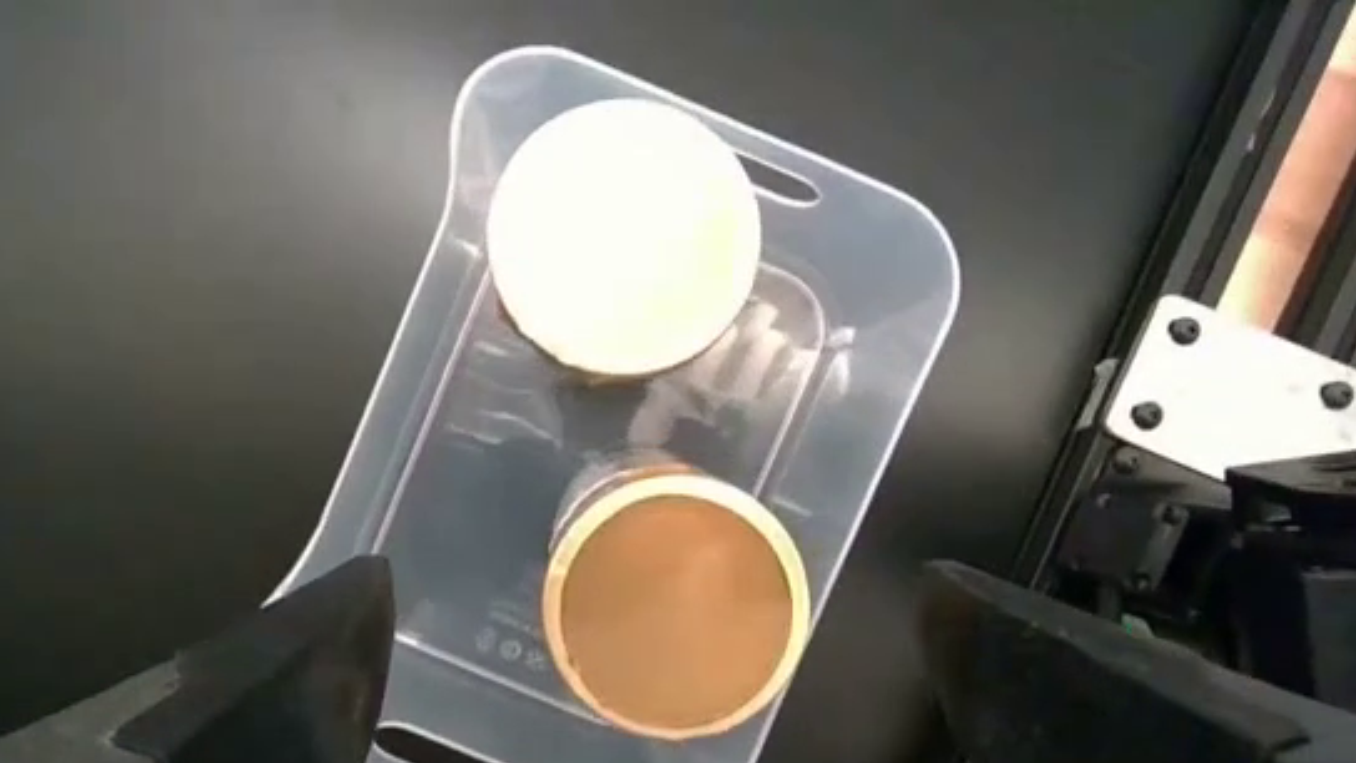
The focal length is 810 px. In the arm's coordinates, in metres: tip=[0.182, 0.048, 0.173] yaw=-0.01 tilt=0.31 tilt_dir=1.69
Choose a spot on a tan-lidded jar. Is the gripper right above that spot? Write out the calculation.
Tan-lidded jar: pixel (676, 604)
Spot straight below the gripper: (641, 532)
Error right in the picture ≈ 0.008 m
Error up in the picture ≈ -0.015 m
Picture right, in the arm's axes = (cos(yaw), sin(yaw)) = (cos(-0.01), sin(-0.01)) = (1.000, -0.010)
Picture up, in the arm's axes = (-sin(yaw), cos(yaw)) = (0.010, 1.000)
Move = error right × picture right + error up × picture up = 0.008 × (1.000, -0.010) + (-0.015) × (0.010, 1.000) = (0.008, -0.015) m
New position = tip + move = (0.182, 0.048) + (0.008, -0.015) = (0.190, 0.033) m
Length of the move = √(0.008² + (-0.015)²) = 0.017 m
Lined up (within 0.02 m)? 0.017 < 0.02, so yes
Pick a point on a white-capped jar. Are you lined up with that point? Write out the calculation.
White-capped jar: pixel (619, 235)
Spot straight below the gripper: (641, 532)
Error right in the picture ≈ -0.005 m
Error up in the picture ≈ 0.061 m
Picture right, in the arm's axes = (cos(yaw), sin(yaw)) = (cos(-0.01), sin(-0.01)) = (1.000, -0.010)
Picture up, in the arm's axes = (-sin(yaw), cos(yaw)) = (0.010, 1.000)
Move = error right × picture right + error up × picture up = -0.005 × (1.000, -0.010) + 0.061 × (0.010, 1.000) = (-0.004, 0.061) m
New position = tip + move = (0.182, 0.048) + (-0.004, 0.061) = (0.178, 0.109) m
Length of the move = √((-0.004)² + 0.061²) = 0.061 m
Lined up (within 0.02 m)? 0.061 ≥ 0.02, so no
